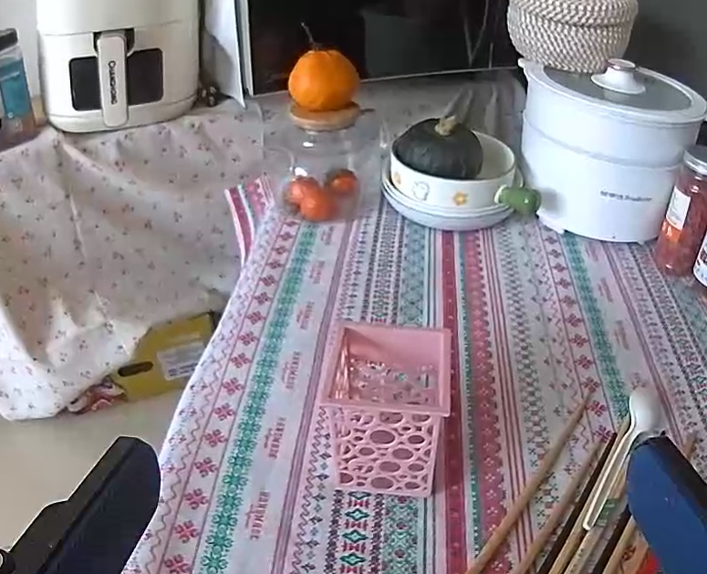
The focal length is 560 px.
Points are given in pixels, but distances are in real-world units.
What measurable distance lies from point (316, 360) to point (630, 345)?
0.997 feet

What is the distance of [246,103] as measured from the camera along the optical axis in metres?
0.726

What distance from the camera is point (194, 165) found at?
0.764 metres

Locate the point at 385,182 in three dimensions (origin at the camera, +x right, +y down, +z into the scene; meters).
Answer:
(0.038, -0.128, 0.675)

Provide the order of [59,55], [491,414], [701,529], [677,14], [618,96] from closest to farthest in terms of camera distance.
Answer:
[701,529] < [491,414] < [618,96] < [59,55] < [677,14]

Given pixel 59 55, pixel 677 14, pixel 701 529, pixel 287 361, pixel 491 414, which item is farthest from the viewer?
pixel 677 14

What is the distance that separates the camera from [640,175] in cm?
55.9

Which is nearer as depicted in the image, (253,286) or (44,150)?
(253,286)

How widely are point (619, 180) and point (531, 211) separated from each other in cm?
10.9

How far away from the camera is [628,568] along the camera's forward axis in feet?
1.024

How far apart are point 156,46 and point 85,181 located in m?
0.207

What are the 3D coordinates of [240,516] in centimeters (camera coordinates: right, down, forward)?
(-8.2, 16.1, 36.9)

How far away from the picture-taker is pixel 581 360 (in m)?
0.488

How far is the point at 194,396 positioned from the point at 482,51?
2.160 ft

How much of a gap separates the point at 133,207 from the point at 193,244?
11.4 centimetres

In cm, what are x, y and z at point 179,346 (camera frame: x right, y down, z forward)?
(-26.8, 9.1, 82.9)

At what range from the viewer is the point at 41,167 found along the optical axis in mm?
666

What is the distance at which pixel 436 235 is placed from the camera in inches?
25.75

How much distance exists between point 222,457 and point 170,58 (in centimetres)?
53.8

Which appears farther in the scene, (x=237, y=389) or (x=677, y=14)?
(x=677, y=14)

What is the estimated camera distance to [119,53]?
0.595 meters

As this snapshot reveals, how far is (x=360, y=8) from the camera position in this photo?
68.9 cm

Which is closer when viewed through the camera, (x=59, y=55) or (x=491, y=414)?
(x=491, y=414)
